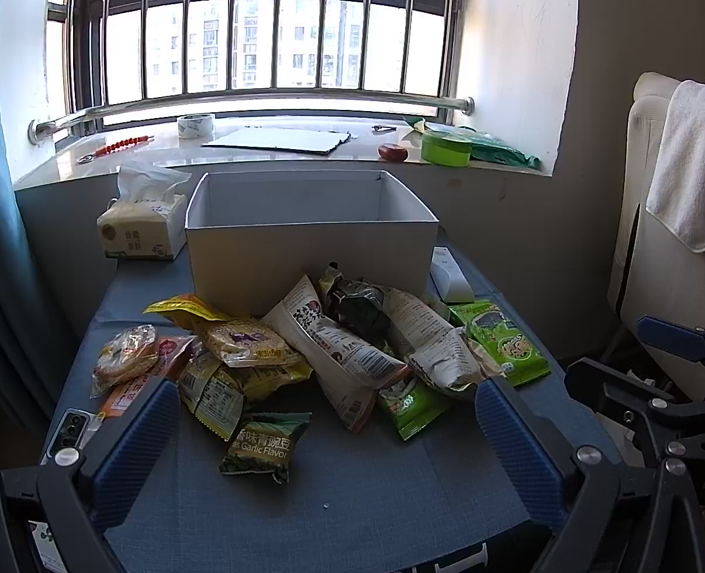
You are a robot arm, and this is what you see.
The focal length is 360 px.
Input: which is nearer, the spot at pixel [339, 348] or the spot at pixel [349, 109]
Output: The spot at pixel [339, 348], I think.
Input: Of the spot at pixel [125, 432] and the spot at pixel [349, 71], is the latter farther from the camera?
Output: yes
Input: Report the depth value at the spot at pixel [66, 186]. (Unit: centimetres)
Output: 49.0cm.
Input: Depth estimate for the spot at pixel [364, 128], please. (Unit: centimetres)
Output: Estimated at 90.8cm.
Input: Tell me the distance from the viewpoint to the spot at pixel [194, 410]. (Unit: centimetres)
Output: That's 28.0cm.
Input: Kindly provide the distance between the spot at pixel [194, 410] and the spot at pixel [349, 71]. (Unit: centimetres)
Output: Close to 97.6cm.
